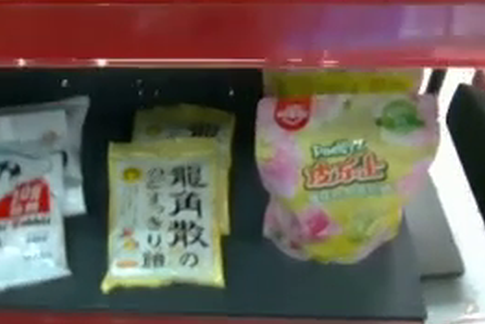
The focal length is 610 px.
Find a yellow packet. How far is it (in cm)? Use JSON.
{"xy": [169, 217], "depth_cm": 69.6}
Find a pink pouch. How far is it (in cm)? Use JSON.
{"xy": [335, 169], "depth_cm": 59.3}
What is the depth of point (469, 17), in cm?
31.4
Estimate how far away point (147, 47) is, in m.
0.33
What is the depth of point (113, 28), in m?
0.33
